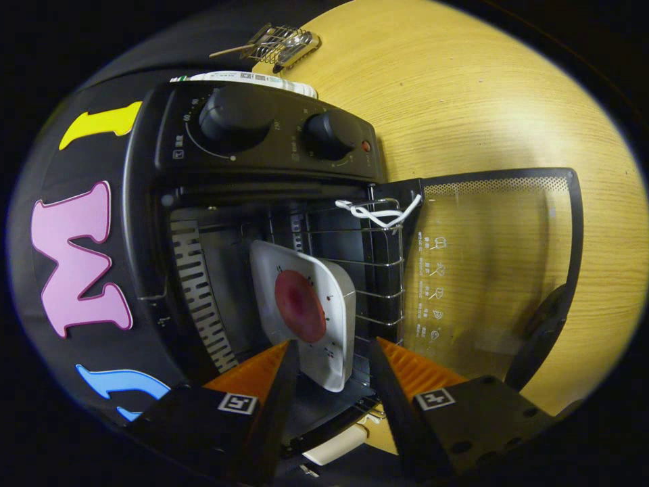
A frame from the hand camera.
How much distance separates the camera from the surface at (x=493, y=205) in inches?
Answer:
5.4
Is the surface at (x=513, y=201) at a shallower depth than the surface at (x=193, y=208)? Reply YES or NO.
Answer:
NO.
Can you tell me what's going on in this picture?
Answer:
A gripper with orange-lined jaws is in front of an open black toaster oven holding a white dish with something round and red on it, with colorful letter shapes off to the left.
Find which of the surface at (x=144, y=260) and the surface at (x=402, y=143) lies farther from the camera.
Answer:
surface at (x=402, y=143)
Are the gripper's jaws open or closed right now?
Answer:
The gripper is open, with a gap between its two jaws.
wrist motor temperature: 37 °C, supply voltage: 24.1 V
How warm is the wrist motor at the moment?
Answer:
37 °C
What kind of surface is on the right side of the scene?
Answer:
A light wood-grain surface
